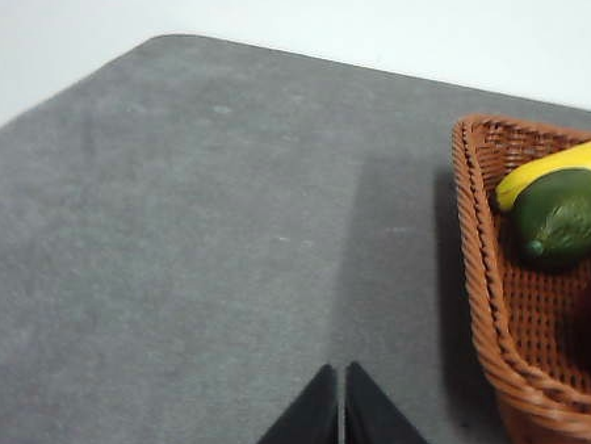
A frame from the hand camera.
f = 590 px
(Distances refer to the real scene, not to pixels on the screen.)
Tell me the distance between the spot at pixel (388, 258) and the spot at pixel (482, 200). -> 3.0 in.
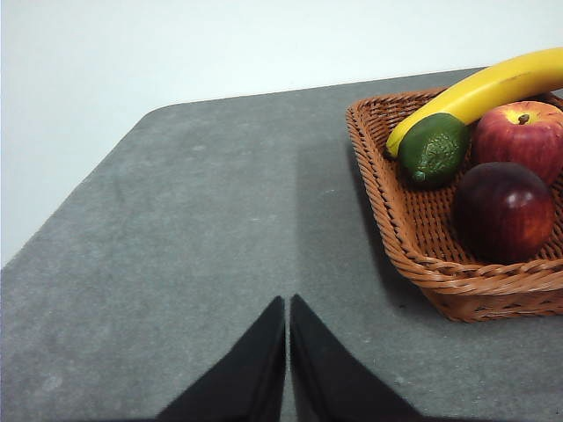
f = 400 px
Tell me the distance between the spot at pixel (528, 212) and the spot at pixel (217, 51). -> 22.5 in.
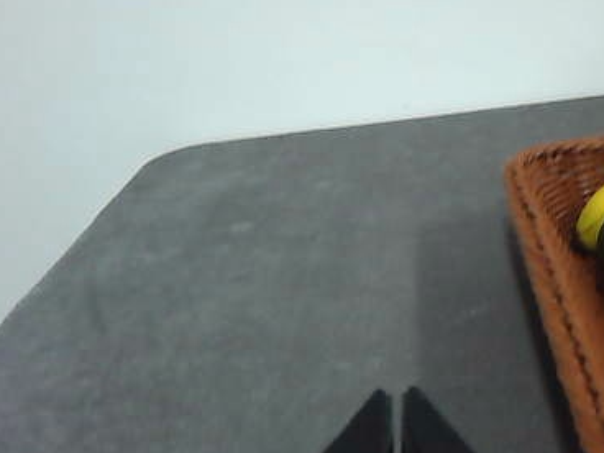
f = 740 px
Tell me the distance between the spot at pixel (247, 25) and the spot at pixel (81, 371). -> 15.5 in.
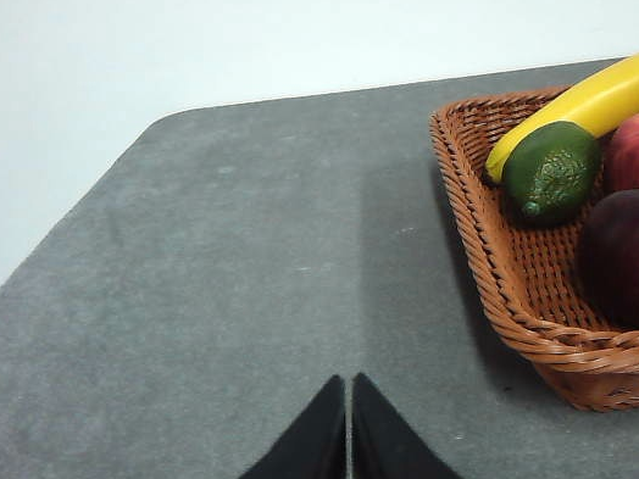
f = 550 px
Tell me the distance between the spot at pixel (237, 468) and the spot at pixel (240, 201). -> 10.7 in.
